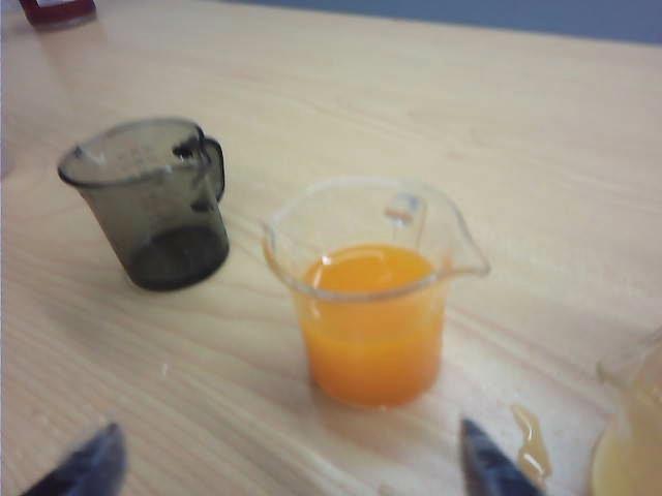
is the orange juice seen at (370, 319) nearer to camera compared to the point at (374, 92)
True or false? True.
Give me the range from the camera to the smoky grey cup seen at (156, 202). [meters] 0.186 meters.
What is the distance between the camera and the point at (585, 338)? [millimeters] 177 millimeters.
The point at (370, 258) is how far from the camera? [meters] 0.168 meters.
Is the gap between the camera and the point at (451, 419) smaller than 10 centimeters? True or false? False.
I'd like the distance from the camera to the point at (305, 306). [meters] 0.144 meters.
